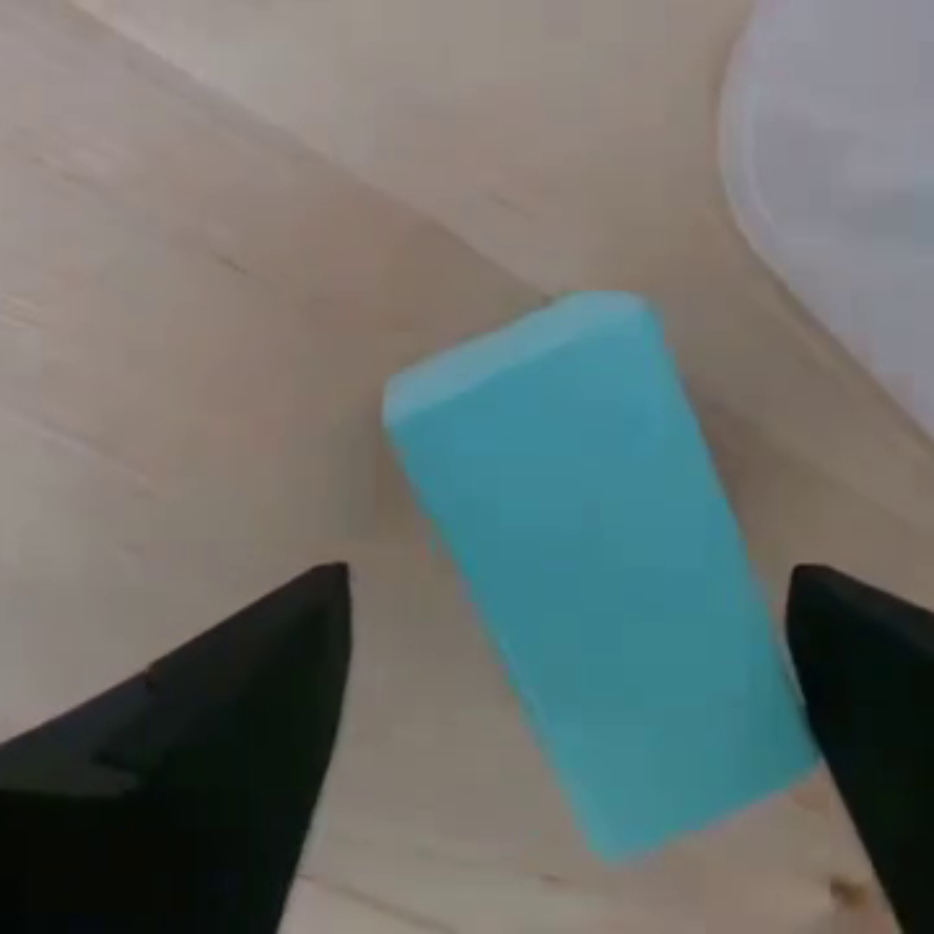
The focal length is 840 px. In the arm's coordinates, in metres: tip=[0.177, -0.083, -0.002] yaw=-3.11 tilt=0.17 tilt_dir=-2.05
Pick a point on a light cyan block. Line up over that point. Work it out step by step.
Light cyan block: at (603, 559)
Where the gripper would land: (576, 601)
Offset right in the image: about -0.001 m
Offset up in the image: about 0.011 m
Image right, in the arm's axes = (cos(yaw), sin(yaw)) = (cos(-3.11), sin(-3.11)) = (-1.000, -0.032)
Image up, in the arm's axes = (-sin(yaw), cos(yaw)) = (0.032, -1.000)
Move = offset right * image right + offset up * image up = -0.001 * (-1.000, -0.032) + 0.011 * (0.032, -1.000) = (0.001, -0.011) m
Target = tip + move = (0.177, -0.083) + (0.001, -0.011) = (0.178, -0.094) m
Length of the move = sqrt(0.001^2 + (-0.011)^2) = 0.011 m
Lined up to begin with (within 0.02 m)? 0.011 < 0.02, so yes
